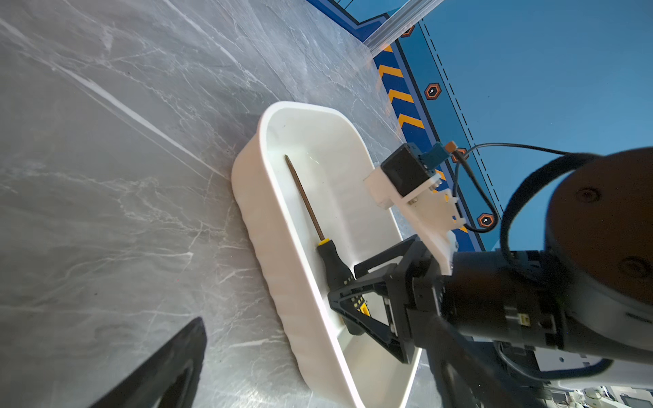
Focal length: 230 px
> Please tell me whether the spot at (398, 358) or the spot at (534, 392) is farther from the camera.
The spot at (534, 392)
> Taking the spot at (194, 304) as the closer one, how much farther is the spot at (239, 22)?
Approximately 12 cm
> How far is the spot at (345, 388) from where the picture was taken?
Approximately 15 cm
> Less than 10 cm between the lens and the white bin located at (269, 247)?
No
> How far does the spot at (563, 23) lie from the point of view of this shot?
Approximately 54 cm
